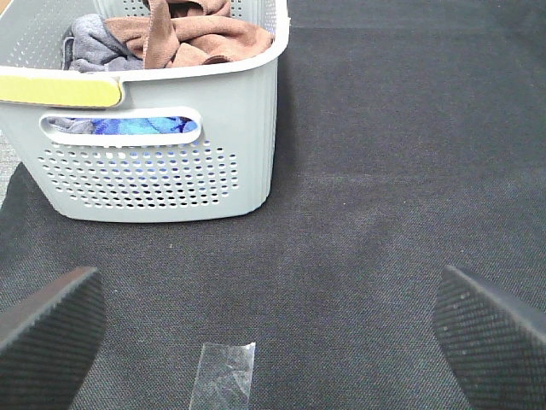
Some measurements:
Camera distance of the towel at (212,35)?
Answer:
Approximately 512 mm
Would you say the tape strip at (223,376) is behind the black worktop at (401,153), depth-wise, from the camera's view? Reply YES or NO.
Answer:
NO
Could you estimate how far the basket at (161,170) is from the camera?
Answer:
Approximately 370 mm
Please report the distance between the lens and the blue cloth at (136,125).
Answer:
Approximately 403 mm
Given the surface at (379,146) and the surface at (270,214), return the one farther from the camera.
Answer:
The surface at (379,146)
